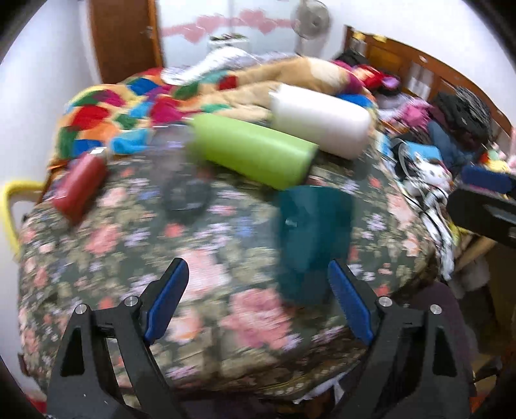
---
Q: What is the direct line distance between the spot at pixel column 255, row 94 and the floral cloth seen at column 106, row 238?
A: 0.577 m
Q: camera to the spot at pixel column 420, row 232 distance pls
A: 0.208 m
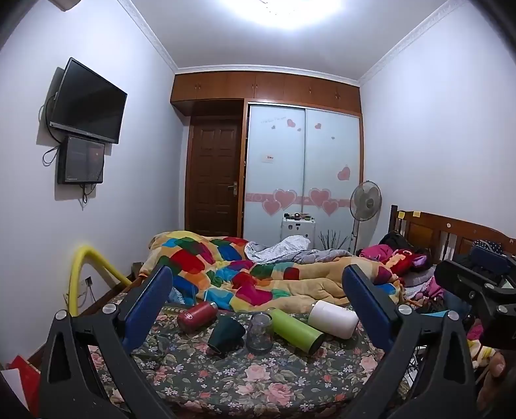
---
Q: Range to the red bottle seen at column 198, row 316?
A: 0.482 m
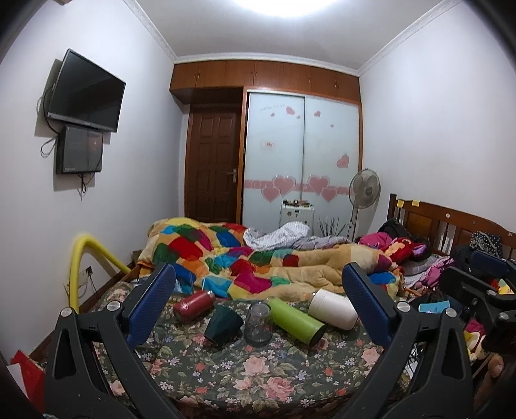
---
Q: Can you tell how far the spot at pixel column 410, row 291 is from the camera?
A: 0.789 m
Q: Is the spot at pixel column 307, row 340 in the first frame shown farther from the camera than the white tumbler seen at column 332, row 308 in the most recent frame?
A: No
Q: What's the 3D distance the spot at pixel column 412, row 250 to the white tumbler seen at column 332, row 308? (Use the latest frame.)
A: 0.934 m
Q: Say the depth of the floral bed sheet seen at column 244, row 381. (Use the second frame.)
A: 0.318 m
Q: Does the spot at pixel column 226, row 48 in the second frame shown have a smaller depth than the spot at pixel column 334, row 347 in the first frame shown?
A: No
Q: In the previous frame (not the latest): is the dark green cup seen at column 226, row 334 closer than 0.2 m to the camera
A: No
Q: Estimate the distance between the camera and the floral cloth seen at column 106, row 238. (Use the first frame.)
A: 0.199 m
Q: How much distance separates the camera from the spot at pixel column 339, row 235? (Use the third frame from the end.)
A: 0.134 m
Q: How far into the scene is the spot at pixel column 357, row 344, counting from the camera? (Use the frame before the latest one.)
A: 0.408 m
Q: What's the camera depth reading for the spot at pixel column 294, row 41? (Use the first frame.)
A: 1.579 m
